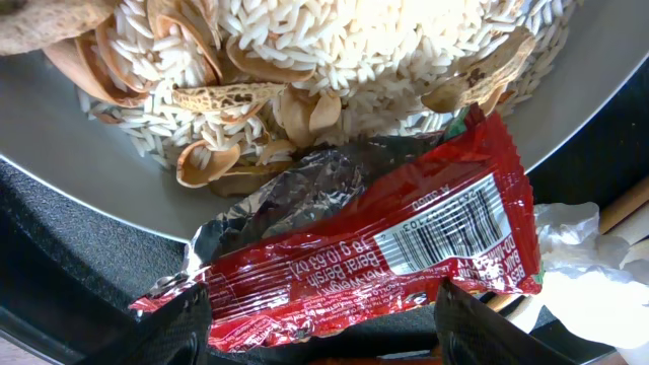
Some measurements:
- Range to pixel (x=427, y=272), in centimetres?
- 8.1 cm.
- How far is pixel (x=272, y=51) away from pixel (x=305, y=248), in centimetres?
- 4.7 cm.
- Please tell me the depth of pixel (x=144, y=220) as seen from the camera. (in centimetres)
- 9.2 cm.
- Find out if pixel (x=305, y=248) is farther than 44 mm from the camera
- Yes.
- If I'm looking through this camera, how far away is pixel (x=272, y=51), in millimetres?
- 74 mm.
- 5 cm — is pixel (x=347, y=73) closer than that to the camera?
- No.
